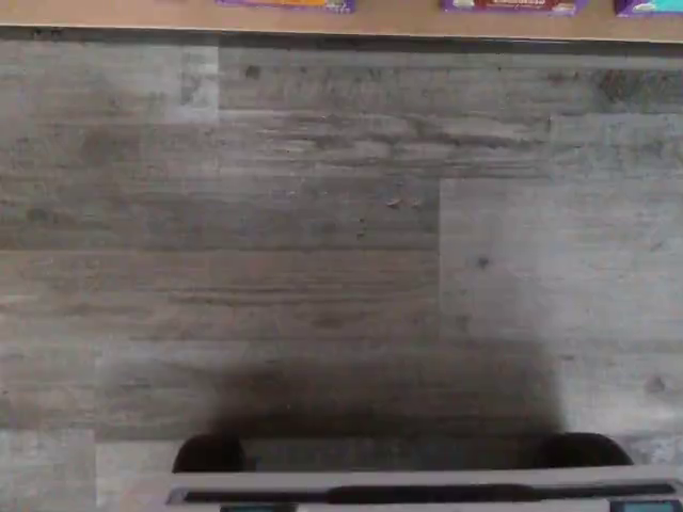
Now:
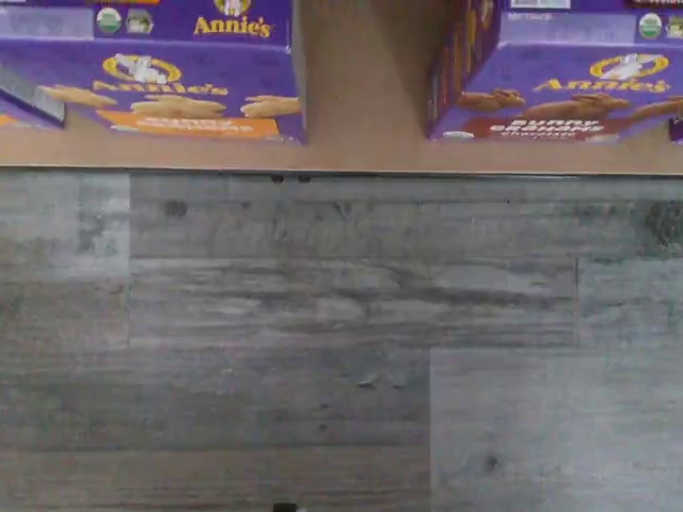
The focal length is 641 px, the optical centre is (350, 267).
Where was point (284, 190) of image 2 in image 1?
[332, 57]
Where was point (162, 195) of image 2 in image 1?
[242, 61]
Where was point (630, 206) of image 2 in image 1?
[589, 72]
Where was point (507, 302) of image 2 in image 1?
[497, 144]
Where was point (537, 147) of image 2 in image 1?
[520, 19]
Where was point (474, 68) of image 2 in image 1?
out of view
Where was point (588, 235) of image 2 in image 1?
[558, 94]
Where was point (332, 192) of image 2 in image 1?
[368, 60]
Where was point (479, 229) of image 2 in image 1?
[477, 90]
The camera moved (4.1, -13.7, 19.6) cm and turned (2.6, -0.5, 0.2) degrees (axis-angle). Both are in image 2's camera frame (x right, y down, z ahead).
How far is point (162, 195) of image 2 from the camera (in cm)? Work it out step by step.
Same point in image 1: (242, 61)
Lens distortion: small
Without the rotation = (242, 61) rotated by (-2.6, 0.5, -0.2) degrees = (248, 93)
Parallax in y = 93 - 195 = -102 px
Pixels from centre = 93 - 267 = -174 px
Depth = (focal length × move down - pixels from centre × move ahead) / parallax = (641 × (-13.7) - (-174) × 19.6) / (-102) = (-8781.7 - (-3410.4)) / (-102) = -5371.3 / (-102) = 52.7 cm
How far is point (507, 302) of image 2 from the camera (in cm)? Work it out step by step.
Same point in image 1: (497, 144)
Lens distortion: small
Without the rotation = (497, 144) rotated by (-2.6, 0.5, -0.2) degrees = (501, 173)
Parallax in y = 173 - 302 = -129 px
Pixels from centre = 173 - 267 = -94 px
Depth = (focal length × move down - pixels from centre × move ahead) / parallax = (641 × (-13.7) - (-94) × 19.6) / (-129) = (-8781.7 - (-1842.4)) / (-129) = -6939.3 / (-129) = 53.8 cm
